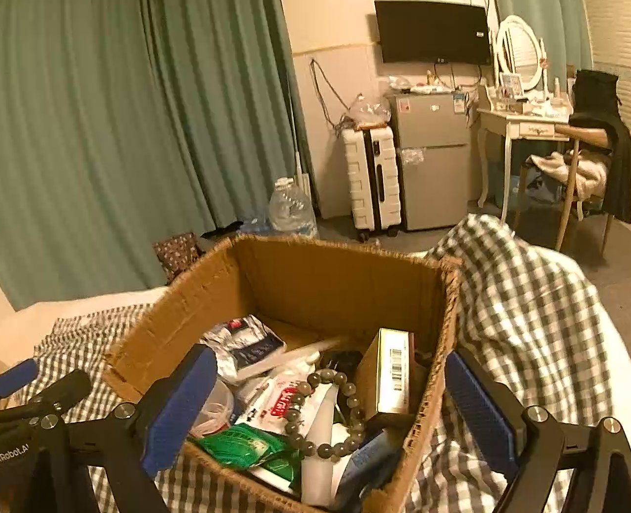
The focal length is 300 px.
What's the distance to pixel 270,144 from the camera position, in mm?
About 1979 mm from the camera.
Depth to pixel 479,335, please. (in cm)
It's 26.5 cm away.
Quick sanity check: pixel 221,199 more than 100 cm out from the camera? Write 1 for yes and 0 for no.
1
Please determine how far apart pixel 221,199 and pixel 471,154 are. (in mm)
1798 mm
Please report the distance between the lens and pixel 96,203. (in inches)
Depth: 45.8 in.
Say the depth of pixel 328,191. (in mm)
Its depth is about 2089 mm.
